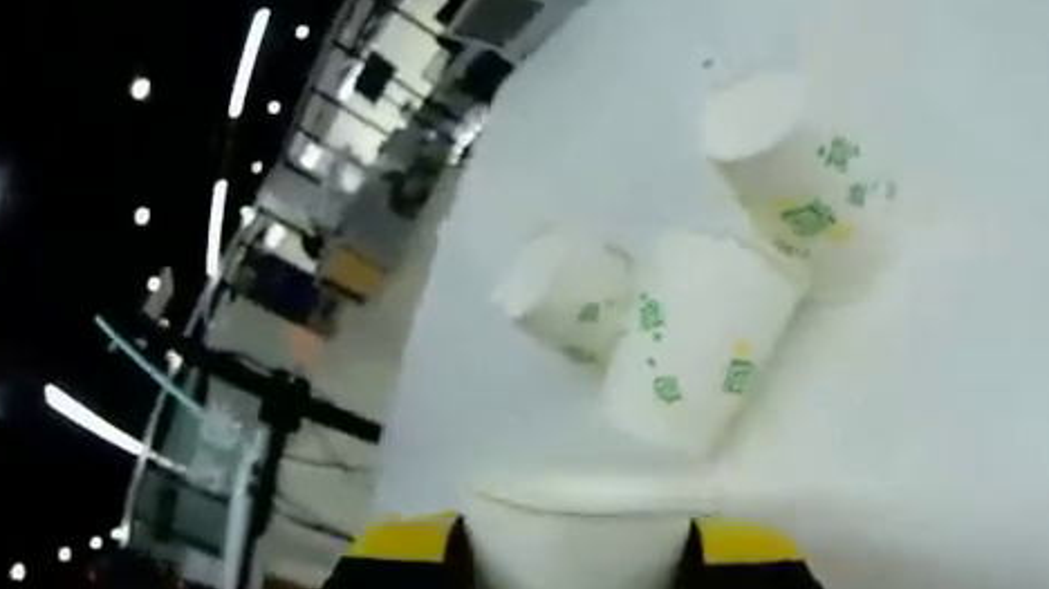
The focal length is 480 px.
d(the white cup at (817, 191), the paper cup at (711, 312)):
6 centimeters
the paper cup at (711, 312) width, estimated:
5 centimeters
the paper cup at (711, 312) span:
8 centimeters
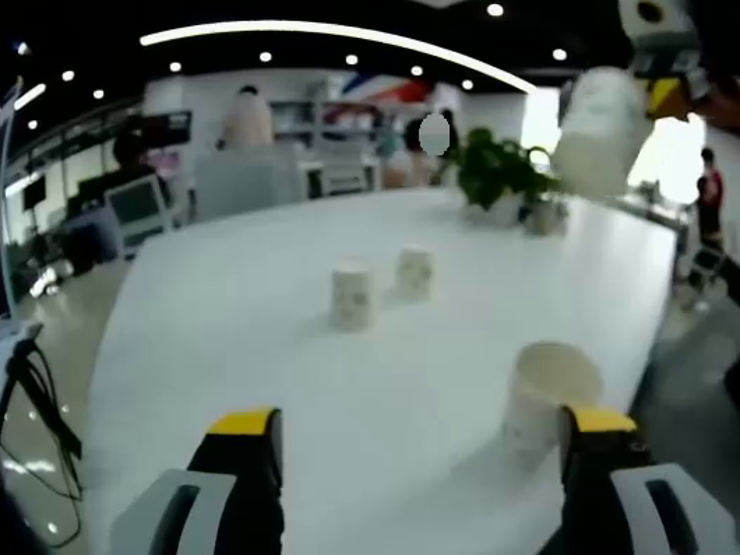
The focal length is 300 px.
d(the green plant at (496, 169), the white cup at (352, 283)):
61 centimeters
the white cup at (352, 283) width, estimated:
5 centimeters
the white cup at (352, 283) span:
9 centimeters
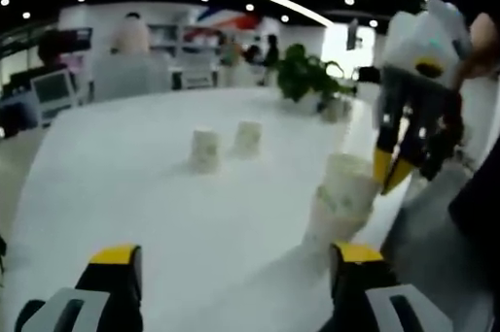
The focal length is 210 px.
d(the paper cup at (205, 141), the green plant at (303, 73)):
60 centimeters
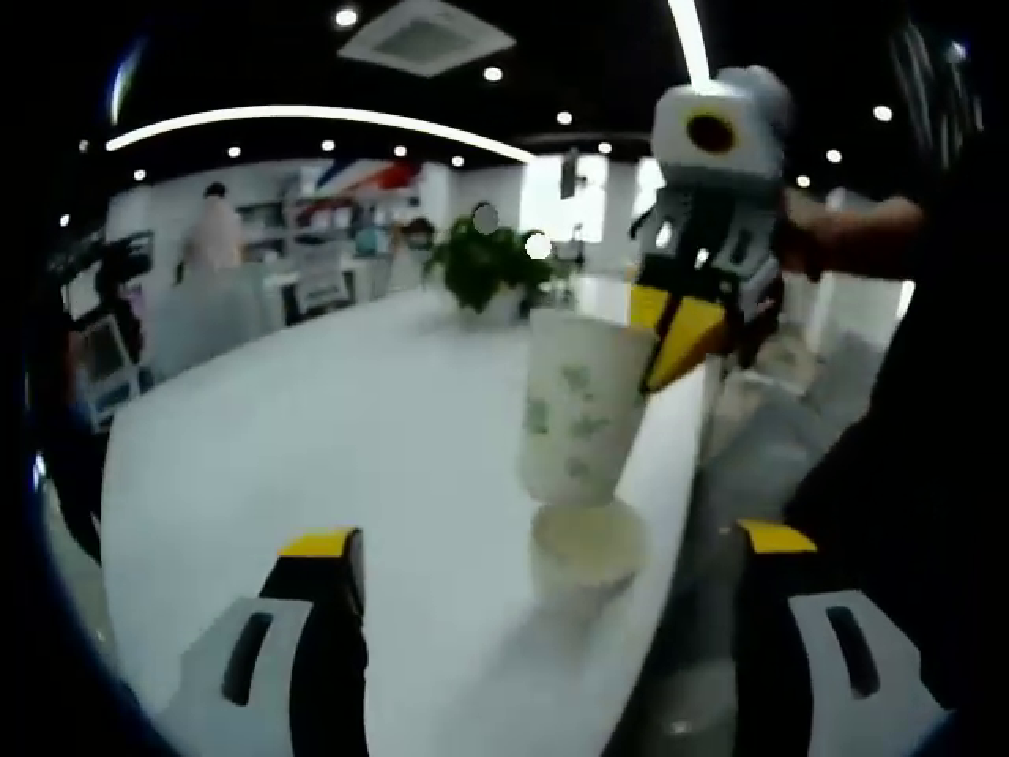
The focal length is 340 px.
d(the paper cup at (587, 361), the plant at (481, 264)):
70 centimeters
